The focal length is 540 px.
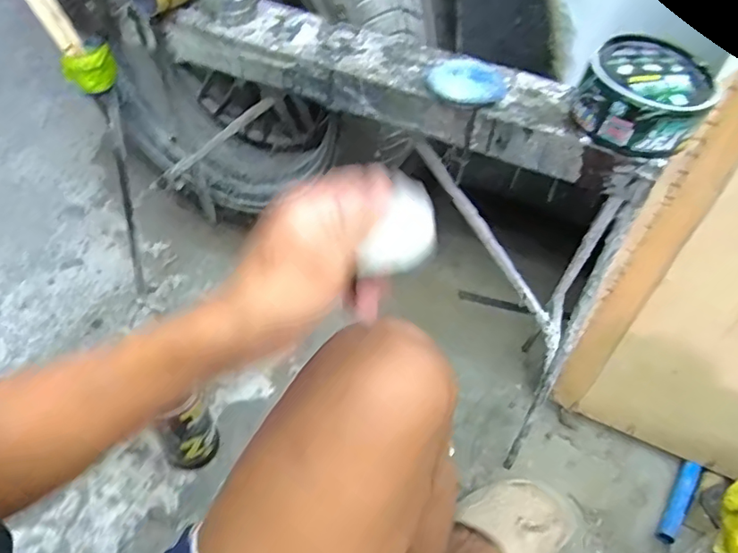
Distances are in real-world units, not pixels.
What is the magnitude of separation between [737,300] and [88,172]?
48.75 inches

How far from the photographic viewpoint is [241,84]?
107.6cm

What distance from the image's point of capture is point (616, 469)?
2.822ft

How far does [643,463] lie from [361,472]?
2.323 ft

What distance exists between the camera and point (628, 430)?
87.0 cm

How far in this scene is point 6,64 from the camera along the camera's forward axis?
4.645 feet

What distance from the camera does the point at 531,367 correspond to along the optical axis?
37.73 inches

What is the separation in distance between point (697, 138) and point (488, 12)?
0.327 m

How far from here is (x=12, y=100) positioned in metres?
1.336

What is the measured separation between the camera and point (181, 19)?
0.621m

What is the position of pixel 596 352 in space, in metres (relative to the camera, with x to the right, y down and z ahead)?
(0.342, 0.114, 0.811)

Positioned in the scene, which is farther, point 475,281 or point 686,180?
point 475,281

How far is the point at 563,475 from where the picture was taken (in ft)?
2.787

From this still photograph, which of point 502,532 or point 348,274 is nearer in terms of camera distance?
point 348,274

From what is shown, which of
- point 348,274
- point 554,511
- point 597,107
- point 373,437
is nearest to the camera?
point 348,274

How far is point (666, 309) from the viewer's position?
713mm

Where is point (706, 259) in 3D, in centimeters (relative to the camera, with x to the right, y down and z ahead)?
(40.8, -2.0, 65.1)

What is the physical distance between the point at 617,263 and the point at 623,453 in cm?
35.9

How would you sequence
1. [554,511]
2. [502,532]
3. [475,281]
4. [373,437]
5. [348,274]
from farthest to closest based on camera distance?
1. [475,281]
2. [554,511]
3. [502,532]
4. [373,437]
5. [348,274]

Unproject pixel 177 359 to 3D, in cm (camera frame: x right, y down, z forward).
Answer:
(-10.7, 4.6, 30.1)

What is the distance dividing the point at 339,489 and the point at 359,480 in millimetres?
14

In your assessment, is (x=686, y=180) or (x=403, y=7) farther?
(x=403, y=7)

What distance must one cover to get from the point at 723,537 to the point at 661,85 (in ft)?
1.581
